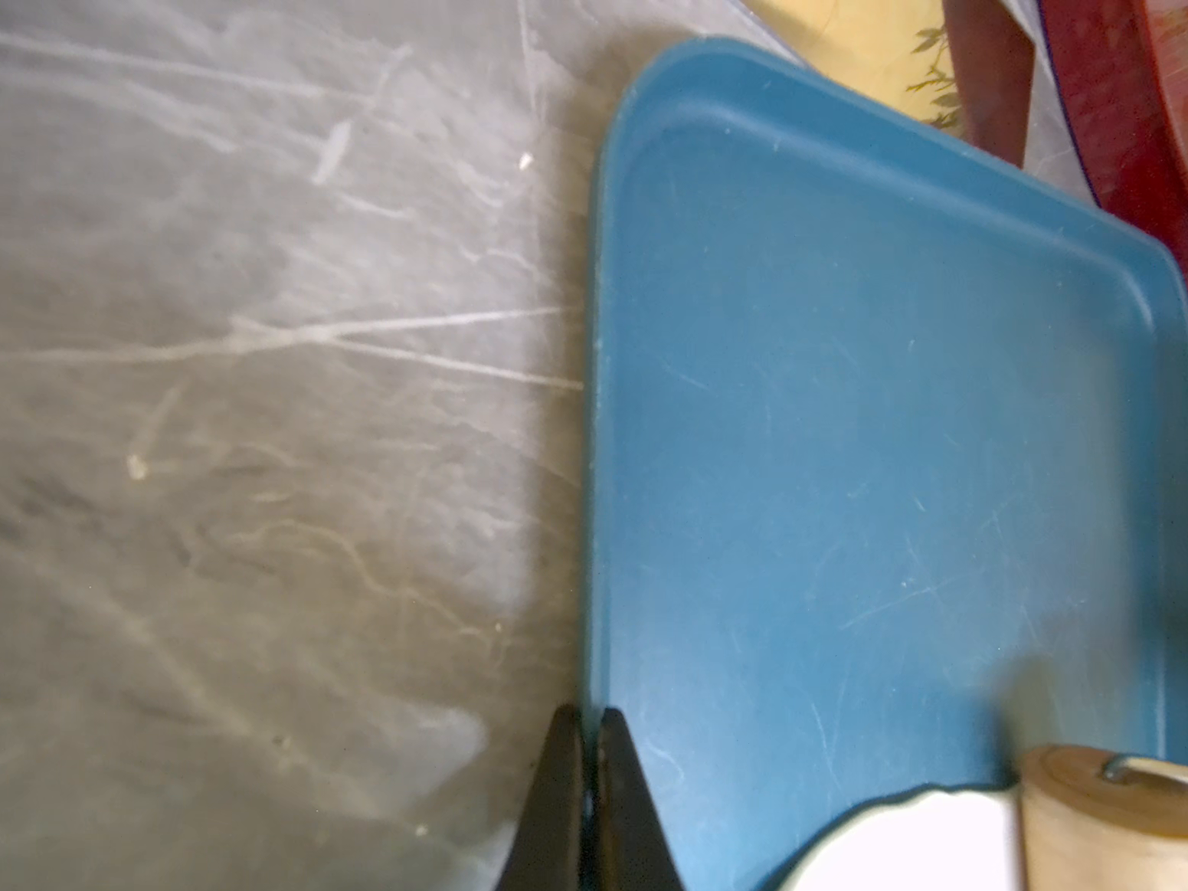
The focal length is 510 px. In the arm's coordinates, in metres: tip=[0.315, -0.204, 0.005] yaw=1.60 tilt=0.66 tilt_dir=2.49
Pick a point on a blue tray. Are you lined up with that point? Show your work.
Blue tray: pixel (889, 496)
Spot straight below the gripper: (576, 731)
Error right in the image ~ 0.088 m
Error up in the image ~ 0.038 m
Image right, in the arm's axes = (cos(yaw), sin(yaw)) = (cos(1.60), sin(1.60)) = (-0.029, 1.000)
Image up, in the arm's axes = (-sin(yaw), cos(yaw)) = (-1.000, -0.029)
Move = error right * image right + error up * image up = 0.088 * (-0.029, 1.000) + 0.038 * (-1.000, -0.029) = (-0.041, 0.087) m
Goal = tip + move = (0.315, -0.204) + (-0.041, 0.087) = (0.274, -0.117) m
Length of the move = sqrt((-0.041)**2 + 0.087**2) = 0.096 m
Lined up (within 0.02 m)? 0.096 >= 0.02, so no
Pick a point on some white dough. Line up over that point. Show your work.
White dough: pixel (924, 856)
Spot straight below the gripper: (576, 731)
Error right in the image ~ 0.095 m
Error up in the image ~ -0.047 m
Image right, in the arm's axes = (cos(yaw), sin(yaw)) = (cos(1.60), sin(1.60)) = (-0.029, 1.000)
Image up, in the arm's axes = (-sin(yaw), cos(yaw)) = (-1.000, -0.029)
Move = error right * image right + error up * image up = 0.095 * (-0.029, 1.000) + (-0.047) * (-1.000, -0.029) = (0.044, 0.096) m
Goal = tip + move = (0.315, -0.204) + (0.044, 0.096) = (0.359, -0.108) m
Length of the move = sqrt(0.044**2 + 0.096**2) = 0.106 m
Lined up to begin with (within 0.02 m)? 0.106 >= 0.02, so no
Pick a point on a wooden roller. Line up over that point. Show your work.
Wooden roller: pixel (1129, 844)
Spot straight below the gripper: (576, 731)
Error right in the image ~ 0.136 m
Error up in the image ~ -0.042 m
Image right, in the arm's axes = (cos(yaw), sin(yaw)) = (cos(1.60), sin(1.60)) = (-0.029, 1.000)
Image up, in the arm's axes = (-sin(yaw), cos(yaw)) = (-1.000, -0.029)
Move = error right * image right + error up * image up = 0.136 * (-0.029, 1.000) + (-0.042) * (-1.000, -0.029) = (0.038, 0.137) m
Goal = tip + move = (0.315, -0.204) + (0.038, 0.137) = (0.353, -0.067) m
Length of the move = sqrt(0.038**2 + 0.137**2) = 0.142 m
Lined up to begin with (within 0.02 m)? 0.142 >= 0.02, so no
